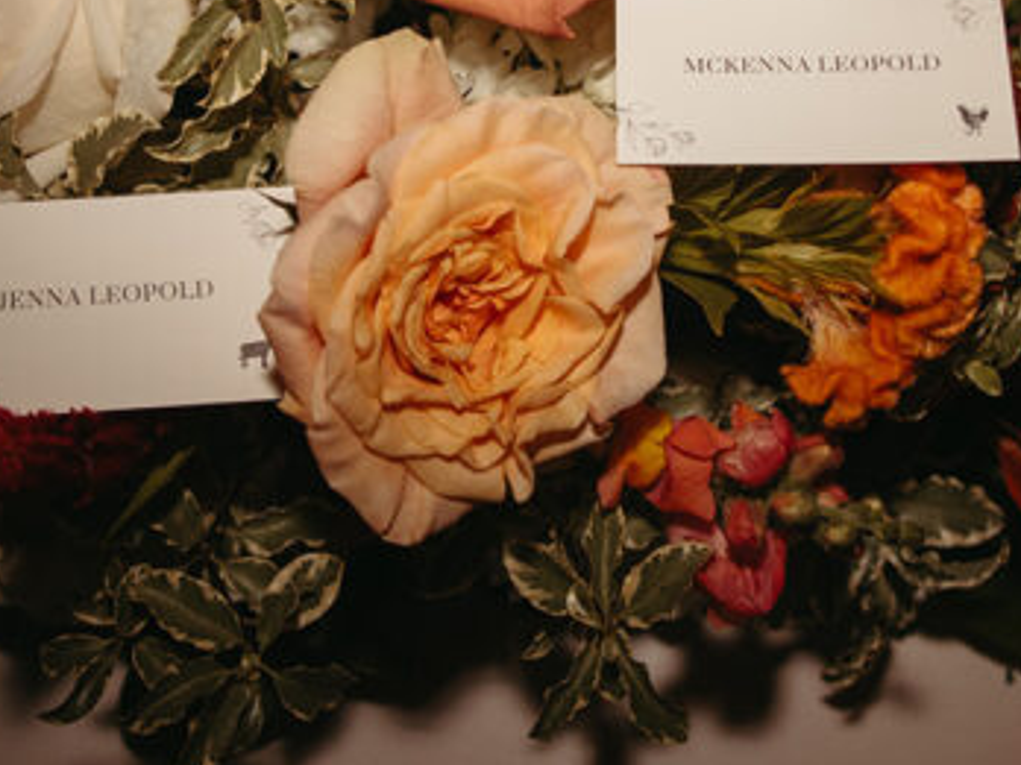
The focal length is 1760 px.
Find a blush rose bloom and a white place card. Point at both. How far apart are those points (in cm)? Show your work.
Blush rose bloom: at (456, 288), depth ~ 37.2 cm
White place card: at (814, 74), depth ~ 41.3 cm
Difference in the image plane ~ 9.6 cm
Depth difference = 41.3 - 37.2 = 4.1 cm
Distance = sqrt(difference in the image plane**2 + depth difference**2) = sqrt(9.6**2 + 4.1**2) = 10.4 cm
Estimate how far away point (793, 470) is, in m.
0.43
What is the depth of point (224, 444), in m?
0.44
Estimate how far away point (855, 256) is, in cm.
41.1
